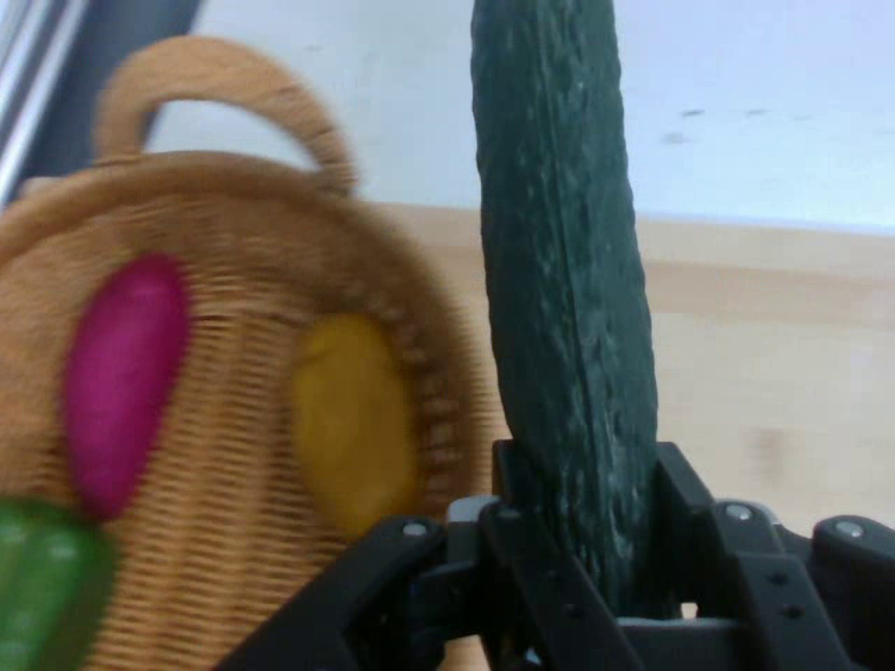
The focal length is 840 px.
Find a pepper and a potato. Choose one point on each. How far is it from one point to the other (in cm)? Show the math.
Pepper: at (58, 558), depth ≈ 33.2 cm
Potato: at (132, 336), depth ≈ 34.2 cm
Offset across the image ≈ 9.0 cm
Depth offset = 34.2 - 33.2 = 1.0 cm
Total distance = √(offset across the image² + depth offset²) = √(9.0² + 1.0²) = 9.1 cm
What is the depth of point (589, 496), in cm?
14.7
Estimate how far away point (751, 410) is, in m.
0.368
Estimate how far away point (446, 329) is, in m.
0.324
